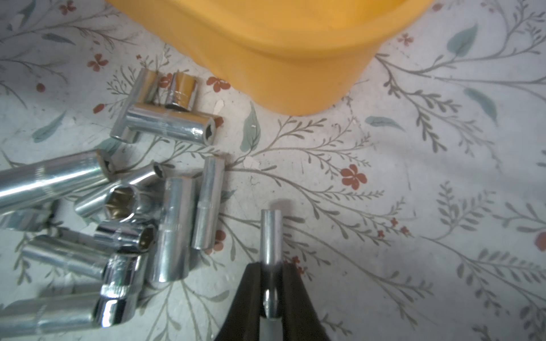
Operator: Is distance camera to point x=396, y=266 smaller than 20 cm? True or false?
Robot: true
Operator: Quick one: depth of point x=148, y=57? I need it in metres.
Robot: 0.141 m
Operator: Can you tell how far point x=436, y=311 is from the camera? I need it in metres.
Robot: 0.098 m
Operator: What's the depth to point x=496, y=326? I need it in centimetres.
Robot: 9.5 cm
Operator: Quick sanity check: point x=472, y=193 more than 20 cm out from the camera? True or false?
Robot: false
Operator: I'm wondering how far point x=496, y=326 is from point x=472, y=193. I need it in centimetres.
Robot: 6.2 cm
